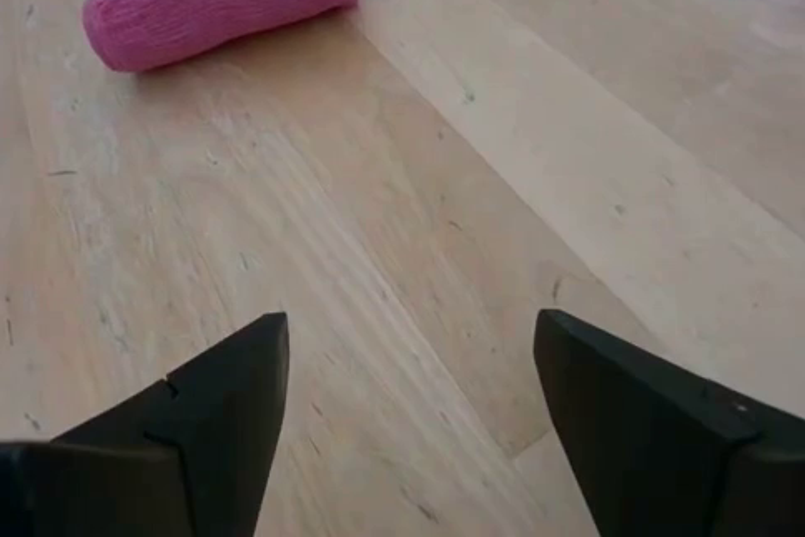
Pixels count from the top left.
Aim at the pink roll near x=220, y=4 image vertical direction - Up.
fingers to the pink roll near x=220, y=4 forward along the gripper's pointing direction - 12.3 cm.
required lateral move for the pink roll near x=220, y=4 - Left.
